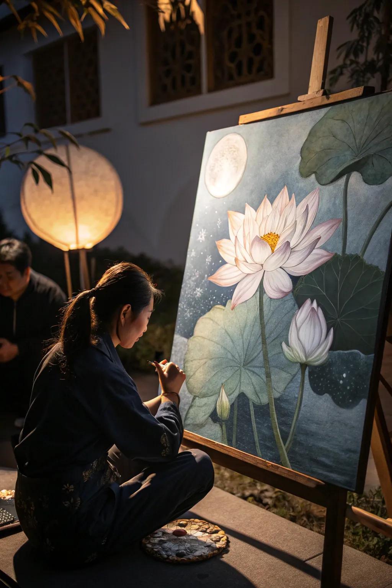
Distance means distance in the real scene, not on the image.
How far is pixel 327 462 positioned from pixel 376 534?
2.94 feet

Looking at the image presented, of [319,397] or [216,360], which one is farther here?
[216,360]

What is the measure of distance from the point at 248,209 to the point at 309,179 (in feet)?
0.88

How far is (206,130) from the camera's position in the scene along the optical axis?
462 cm

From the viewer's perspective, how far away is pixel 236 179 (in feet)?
7.22

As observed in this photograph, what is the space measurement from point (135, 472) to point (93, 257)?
4.45 m

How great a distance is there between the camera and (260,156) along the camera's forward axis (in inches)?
83.5

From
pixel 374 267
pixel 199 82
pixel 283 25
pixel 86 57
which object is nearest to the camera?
pixel 374 267

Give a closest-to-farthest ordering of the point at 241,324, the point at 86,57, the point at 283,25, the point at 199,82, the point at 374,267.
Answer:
1. the point at 374,267
2. the point at 241,324
3. the point at 283,25
4. the point at 199,82
5. the point at 86,57

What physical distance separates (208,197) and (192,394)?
2.46 feet

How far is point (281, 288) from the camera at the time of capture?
1.93 metres

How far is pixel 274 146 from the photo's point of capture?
2.08 metres

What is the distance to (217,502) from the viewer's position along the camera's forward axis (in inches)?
102

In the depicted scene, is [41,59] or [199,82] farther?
[41,59]

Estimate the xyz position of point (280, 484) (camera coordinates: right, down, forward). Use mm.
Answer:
(251, 570, 1794)

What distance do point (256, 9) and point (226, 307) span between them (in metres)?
2.78

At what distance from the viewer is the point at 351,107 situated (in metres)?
1.85

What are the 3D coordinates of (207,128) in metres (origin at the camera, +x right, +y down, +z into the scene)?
(0.09, -1.28, 4.63)

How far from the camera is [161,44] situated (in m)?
4.90

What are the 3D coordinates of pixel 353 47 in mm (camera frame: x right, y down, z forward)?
(837, -1308, 3178)

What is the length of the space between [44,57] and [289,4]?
3.18 meters

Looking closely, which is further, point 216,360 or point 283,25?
point 283,25

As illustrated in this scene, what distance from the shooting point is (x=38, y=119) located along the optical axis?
622 cm
